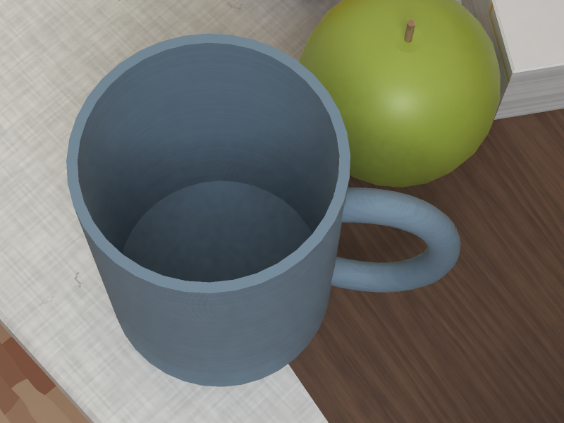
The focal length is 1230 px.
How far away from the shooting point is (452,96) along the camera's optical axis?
0.392 meters

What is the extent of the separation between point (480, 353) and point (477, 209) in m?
0.053

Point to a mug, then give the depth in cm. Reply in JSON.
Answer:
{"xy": [228, 205], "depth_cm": 43.5}

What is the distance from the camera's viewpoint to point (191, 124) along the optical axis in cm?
39.3

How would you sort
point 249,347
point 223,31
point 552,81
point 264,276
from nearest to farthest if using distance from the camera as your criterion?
point 264,276 → point 249,347 → point 552,81 → point 223,31

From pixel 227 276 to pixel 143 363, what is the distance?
41mm

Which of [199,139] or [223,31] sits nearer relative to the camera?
[199,139]

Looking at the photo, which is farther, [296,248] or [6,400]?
[6,400]

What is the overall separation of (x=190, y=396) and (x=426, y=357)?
8.1 centimetres

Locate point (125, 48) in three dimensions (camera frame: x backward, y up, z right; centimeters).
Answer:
(-46.2, 6.1, -5.9)

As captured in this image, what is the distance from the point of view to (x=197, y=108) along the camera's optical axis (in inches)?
15.07

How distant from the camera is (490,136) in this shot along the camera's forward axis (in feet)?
1.479

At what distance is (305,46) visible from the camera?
0.418m

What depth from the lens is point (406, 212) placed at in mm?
343

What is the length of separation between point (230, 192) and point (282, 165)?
1.38 inches

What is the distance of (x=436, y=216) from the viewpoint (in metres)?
0.348

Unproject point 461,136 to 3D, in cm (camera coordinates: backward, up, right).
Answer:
(-39.9, 2.4, 5.8)

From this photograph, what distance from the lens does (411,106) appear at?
1.277ft
